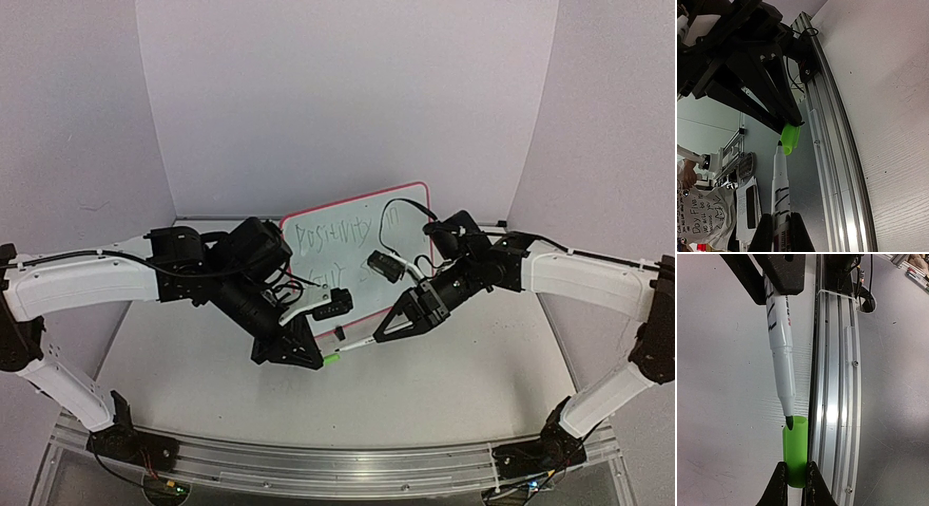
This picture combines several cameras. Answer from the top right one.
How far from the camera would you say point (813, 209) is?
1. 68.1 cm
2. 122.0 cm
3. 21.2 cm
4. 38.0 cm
4
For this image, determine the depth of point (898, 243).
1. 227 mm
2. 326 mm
1
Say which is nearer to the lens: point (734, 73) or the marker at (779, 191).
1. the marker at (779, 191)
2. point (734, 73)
1
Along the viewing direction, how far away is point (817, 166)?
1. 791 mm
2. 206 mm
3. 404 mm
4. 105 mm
3
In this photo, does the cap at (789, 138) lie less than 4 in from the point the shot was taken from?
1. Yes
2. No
2
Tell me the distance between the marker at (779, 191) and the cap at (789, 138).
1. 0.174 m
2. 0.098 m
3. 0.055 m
3
